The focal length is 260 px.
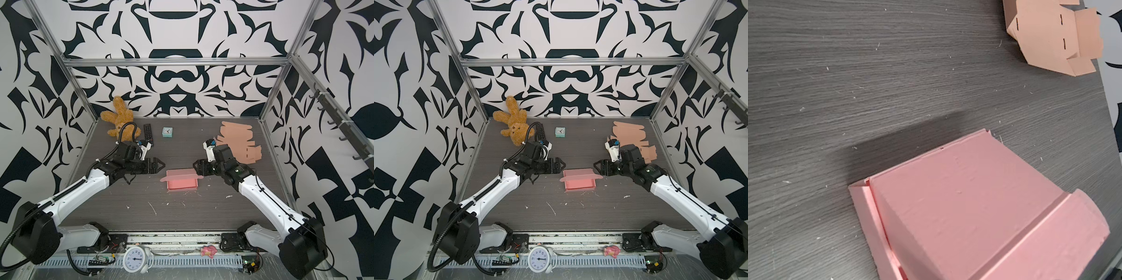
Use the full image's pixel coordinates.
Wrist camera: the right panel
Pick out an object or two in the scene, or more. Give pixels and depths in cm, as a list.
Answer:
- box [962, 218]: 18.9 cm

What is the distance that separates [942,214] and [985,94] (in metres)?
0.210

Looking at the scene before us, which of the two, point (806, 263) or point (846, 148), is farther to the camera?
point (846, 148)

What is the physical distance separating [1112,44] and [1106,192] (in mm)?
322

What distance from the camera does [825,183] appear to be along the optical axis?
0.718ft

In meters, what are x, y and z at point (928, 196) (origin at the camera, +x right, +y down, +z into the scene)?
(-0.005, 0.040, 0.198)

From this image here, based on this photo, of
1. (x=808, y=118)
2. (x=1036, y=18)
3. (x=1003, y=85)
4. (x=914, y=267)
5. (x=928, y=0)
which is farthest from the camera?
(x=1036, y=18)

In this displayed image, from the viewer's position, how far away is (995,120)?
1.189 ft

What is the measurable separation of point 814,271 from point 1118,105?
2.308 feet

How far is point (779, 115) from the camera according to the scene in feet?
0.673

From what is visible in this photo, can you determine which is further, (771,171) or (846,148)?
(846,148)

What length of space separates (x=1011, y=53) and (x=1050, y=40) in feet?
0.405

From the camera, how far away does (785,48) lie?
0.705 ft

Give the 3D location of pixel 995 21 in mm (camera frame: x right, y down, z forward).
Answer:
(88, -161, 394)

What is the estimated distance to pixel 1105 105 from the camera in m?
0.585

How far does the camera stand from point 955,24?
0.342 meters

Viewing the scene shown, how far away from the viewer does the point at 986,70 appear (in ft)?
1.196

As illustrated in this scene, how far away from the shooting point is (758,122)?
7.70 inches
